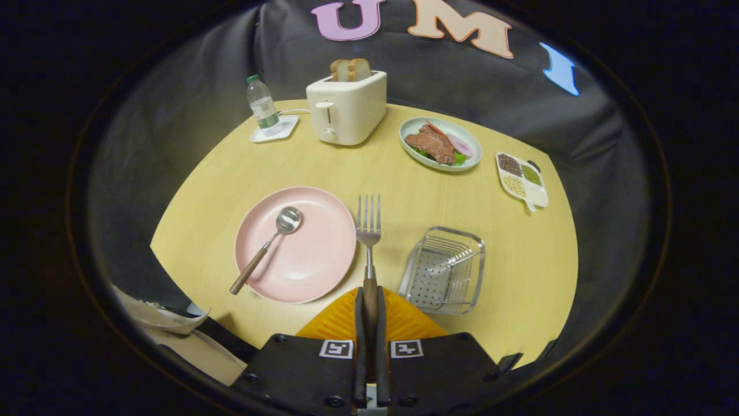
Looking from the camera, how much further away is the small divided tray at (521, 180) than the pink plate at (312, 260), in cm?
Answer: It's 6.6 cm deeper.
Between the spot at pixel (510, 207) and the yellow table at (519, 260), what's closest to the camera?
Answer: The nearer one is the yellow table at (519, 260).
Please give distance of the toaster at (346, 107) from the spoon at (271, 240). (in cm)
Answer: Best guess: 30.8 cm.
